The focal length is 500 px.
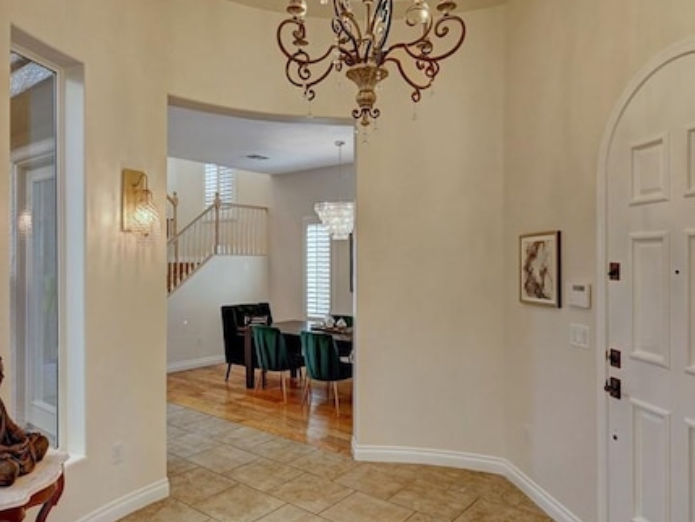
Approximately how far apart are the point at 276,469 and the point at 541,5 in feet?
12.5

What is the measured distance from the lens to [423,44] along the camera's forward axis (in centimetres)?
204

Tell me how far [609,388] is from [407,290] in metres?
1.61

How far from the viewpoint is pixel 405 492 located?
3530 millimetres

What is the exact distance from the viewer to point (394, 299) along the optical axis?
406cm

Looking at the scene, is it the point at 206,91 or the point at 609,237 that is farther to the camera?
the point at 206,91

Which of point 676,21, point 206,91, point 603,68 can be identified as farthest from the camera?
point 206,91

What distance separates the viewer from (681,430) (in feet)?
7.81

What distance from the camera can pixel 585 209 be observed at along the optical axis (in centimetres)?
300

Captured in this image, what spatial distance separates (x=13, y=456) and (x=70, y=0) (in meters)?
2.40

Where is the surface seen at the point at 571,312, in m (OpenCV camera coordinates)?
(1.32, 0.31, 3.13)

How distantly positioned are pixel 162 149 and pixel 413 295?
2.20 m

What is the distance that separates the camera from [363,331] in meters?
4.09

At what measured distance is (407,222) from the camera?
4046 millimetres

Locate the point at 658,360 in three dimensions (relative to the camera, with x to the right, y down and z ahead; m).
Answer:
(1.44, 0.47, 2.49)

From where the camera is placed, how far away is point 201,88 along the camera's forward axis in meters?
3.52

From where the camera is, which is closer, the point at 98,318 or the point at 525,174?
the point at 98,318

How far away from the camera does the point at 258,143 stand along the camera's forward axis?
6716 millimetres

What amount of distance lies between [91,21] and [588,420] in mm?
3684

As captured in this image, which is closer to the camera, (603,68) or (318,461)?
(603,68)

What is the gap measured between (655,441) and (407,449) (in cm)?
193

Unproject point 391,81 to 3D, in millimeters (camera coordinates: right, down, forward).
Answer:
(326, -1416, 4008)

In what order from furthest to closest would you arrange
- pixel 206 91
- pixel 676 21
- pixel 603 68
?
pixel 206 91 > pixel 603 68 > pixel 676 21
